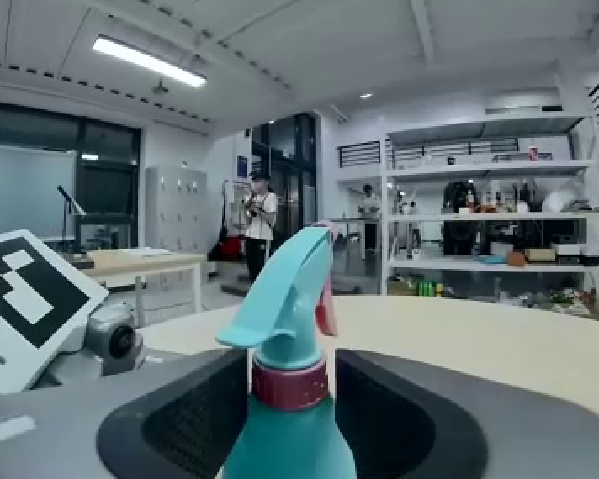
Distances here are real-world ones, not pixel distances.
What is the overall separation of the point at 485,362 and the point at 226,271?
4047 millimetres

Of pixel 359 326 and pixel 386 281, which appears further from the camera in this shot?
pixel 386 281

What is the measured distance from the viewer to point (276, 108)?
347.9cm

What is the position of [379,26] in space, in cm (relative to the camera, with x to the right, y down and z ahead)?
(79.9, -206.2, 194.7)

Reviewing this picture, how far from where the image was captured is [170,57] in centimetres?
229.0

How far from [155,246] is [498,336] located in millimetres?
3784

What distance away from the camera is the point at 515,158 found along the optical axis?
1.871m

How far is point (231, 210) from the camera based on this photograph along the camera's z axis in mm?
4581

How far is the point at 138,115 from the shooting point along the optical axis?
319.8 cm

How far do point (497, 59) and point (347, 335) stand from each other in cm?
327.6

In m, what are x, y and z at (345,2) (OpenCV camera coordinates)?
(0.423, -2.051, 1.678)

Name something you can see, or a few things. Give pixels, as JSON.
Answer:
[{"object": "pink collar", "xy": [290, 380]}]

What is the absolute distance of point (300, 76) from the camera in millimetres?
2924

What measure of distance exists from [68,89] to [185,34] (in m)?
2.042

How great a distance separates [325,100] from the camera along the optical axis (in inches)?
123.63

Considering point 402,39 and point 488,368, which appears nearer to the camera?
point 488,368

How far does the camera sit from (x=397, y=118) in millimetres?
6455
